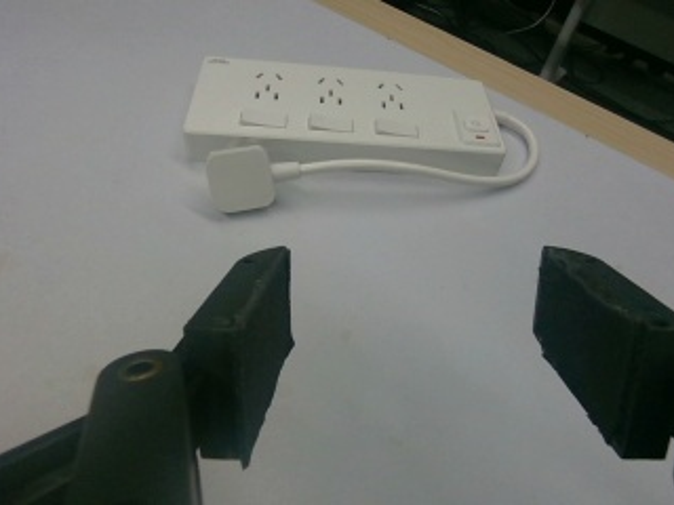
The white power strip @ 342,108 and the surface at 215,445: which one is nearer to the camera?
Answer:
The surface at 215,445 sits closer.
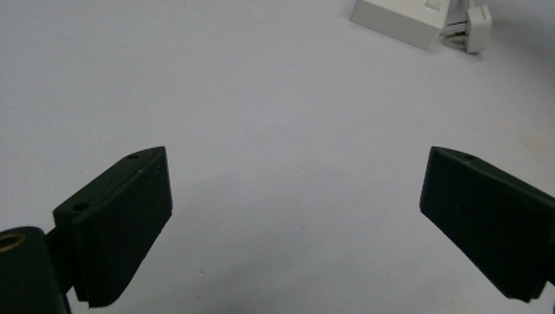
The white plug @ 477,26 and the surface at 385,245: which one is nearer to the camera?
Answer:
The surface at 385,245 sits closer.
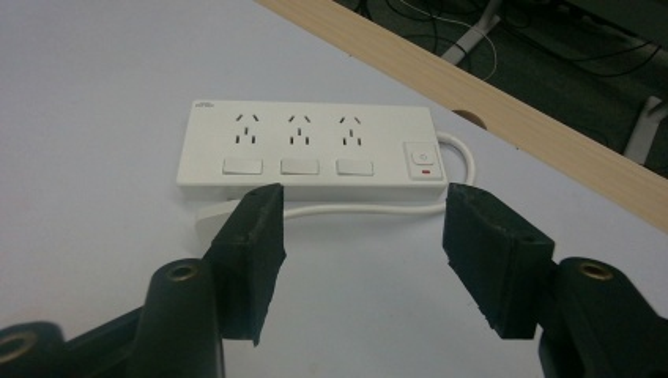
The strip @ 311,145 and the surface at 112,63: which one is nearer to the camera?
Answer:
The strip @ 311,145 sits closer.
